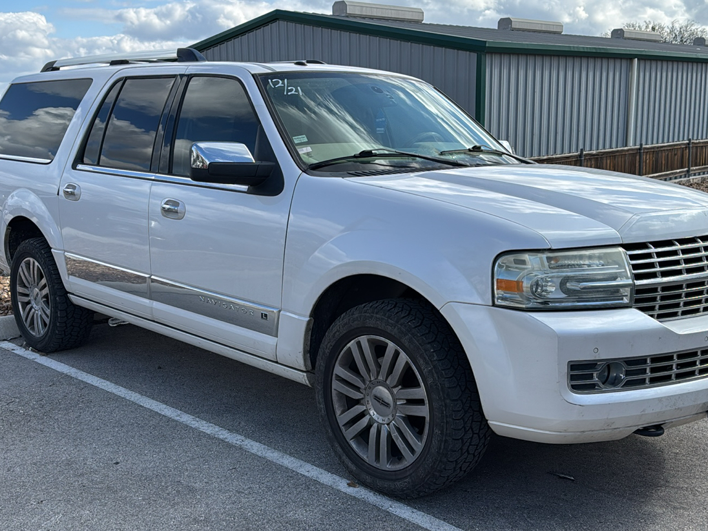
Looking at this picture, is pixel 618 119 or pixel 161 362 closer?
pixel 161 362

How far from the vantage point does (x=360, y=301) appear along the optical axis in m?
4.11

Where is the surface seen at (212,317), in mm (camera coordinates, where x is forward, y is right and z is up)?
(4588, -763, -281)

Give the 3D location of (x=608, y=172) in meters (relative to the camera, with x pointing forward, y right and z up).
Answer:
(4.74, 1.43, 0.52)

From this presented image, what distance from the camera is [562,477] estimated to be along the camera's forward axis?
158 inches

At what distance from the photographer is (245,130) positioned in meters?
4.50

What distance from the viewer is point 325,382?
12.9 ft

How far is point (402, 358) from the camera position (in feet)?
11.8

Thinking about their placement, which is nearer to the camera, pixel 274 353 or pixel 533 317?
pixel 533 317

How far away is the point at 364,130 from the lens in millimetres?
4531

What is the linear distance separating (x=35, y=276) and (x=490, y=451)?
358 cm

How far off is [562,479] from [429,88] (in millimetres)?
2667

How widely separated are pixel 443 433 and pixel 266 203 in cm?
147

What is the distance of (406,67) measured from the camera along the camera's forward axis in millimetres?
16870

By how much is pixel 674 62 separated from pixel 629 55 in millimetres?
2687

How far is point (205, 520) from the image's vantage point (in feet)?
11.7

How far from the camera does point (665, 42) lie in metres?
34.5

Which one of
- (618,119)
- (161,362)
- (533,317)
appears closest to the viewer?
(533,317)

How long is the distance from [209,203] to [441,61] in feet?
41.3

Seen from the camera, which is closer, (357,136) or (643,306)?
(643,306)

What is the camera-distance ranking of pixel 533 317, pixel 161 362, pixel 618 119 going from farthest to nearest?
pixel 618 119 → pixel 161 362 → pixel 533 317

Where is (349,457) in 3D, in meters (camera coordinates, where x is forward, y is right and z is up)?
(3.92, -0.02, -0.89)

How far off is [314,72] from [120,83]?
4.76 ft
